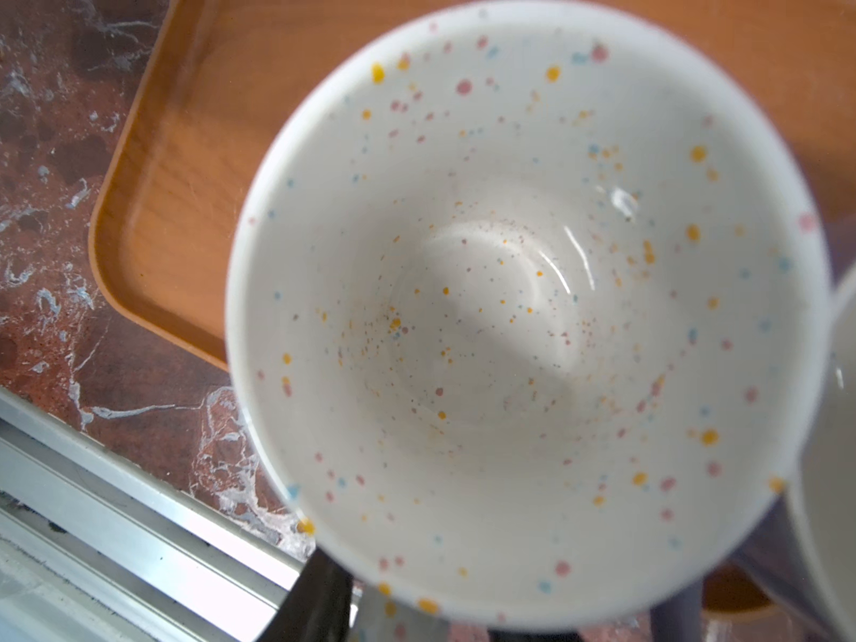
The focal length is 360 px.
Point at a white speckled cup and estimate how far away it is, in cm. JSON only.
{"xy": [528, 288], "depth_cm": 12.6}
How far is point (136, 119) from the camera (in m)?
0.16
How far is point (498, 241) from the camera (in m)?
0.13
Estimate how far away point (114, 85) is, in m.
0.18
